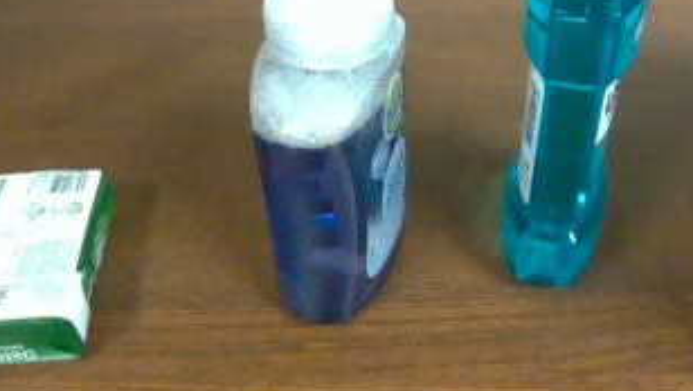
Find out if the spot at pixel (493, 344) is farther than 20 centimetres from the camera Yes.
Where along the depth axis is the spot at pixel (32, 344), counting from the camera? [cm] It's about 28.2 centimetres away.
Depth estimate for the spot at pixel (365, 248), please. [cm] The spot at pixel (365, 248) sits about 27.1 centimetres away.
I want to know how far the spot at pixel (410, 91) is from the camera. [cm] I'd say 40.9 centimetres.
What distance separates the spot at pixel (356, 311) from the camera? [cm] Maybe 29.2 centimetres.
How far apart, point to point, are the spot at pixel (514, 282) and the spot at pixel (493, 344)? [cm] Estimated: 3.3 centimetres.
